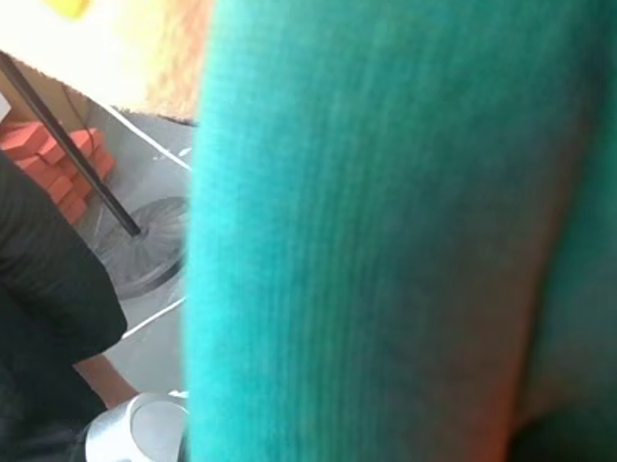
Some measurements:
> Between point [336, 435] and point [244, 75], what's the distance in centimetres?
About 3.1 centimeters.
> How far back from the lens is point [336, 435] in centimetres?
It's about 5.1 centimeters away.
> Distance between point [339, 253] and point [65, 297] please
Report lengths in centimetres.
My estimate is 82.1 centimeters.
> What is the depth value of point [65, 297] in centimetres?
The camera is 79.5 centimeters from point [65, 297].
